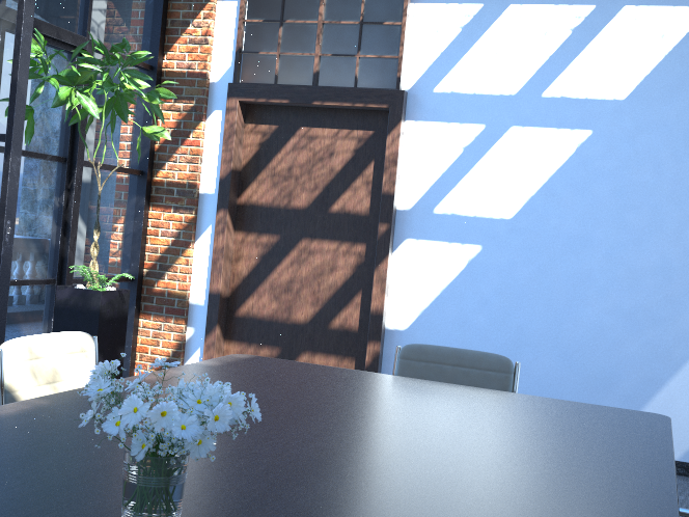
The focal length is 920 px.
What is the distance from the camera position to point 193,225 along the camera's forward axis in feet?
23.4

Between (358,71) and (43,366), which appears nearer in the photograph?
(43,366)

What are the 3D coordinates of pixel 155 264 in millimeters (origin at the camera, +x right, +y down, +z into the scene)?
(-1488, 44, 7244)

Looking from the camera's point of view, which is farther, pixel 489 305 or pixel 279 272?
pixel 279 272

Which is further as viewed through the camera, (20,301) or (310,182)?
(310,182)

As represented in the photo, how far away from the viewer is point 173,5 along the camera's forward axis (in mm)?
7194

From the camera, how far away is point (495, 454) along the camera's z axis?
256cm

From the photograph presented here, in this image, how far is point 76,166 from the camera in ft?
20.7

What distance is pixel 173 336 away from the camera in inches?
283

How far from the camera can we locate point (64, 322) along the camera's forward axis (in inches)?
225

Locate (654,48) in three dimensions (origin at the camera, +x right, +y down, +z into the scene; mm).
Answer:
(2067, -1402, 6090)

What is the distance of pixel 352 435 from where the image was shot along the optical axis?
263 cm

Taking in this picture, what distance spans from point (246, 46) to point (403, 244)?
1952 millimetres

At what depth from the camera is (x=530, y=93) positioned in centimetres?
635

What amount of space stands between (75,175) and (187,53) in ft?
4.82

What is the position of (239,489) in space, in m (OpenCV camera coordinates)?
(-0.23, 0.50, 2.00)

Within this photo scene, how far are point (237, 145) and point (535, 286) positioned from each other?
2.49 metres

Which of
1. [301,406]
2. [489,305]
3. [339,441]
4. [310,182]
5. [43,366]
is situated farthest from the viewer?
[310,182]

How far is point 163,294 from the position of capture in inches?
284

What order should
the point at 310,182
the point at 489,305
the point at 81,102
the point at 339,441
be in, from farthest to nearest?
the point at 310,182
the point at 489,305
the point at 81,102
the point at 339,441

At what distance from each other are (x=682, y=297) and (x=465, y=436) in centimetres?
378

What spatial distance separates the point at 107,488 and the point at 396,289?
15.8 ft

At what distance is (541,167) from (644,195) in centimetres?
71
